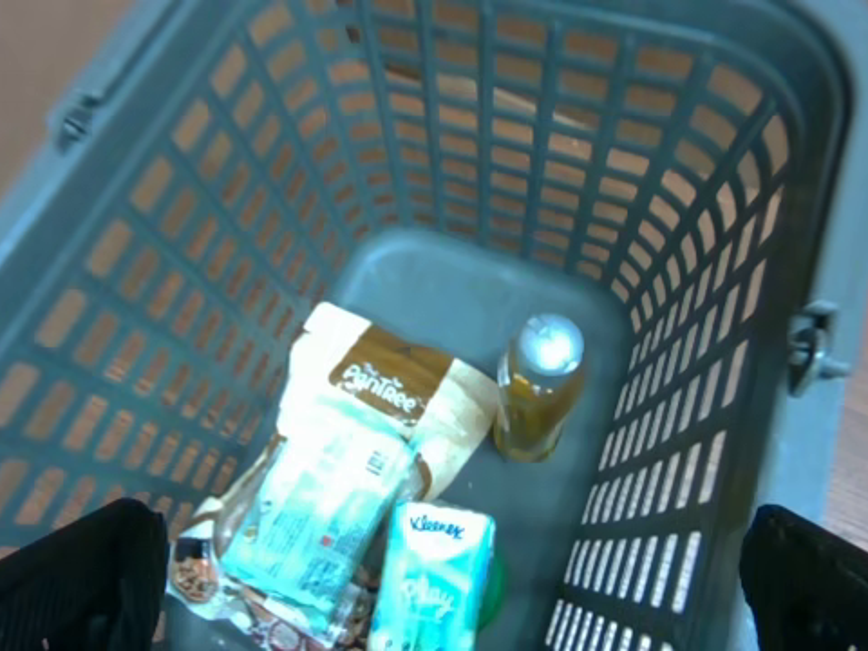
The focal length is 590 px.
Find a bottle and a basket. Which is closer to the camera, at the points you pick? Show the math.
Bottle: at (541, 362), depth: about 26.8 cm
Basket: at (452, 165), depth: about 39.8 cm
Comparison: 26.8 < 39.8
Answer: bottle
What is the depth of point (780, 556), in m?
0.084
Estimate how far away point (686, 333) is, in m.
0.298
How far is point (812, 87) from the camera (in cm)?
22.3
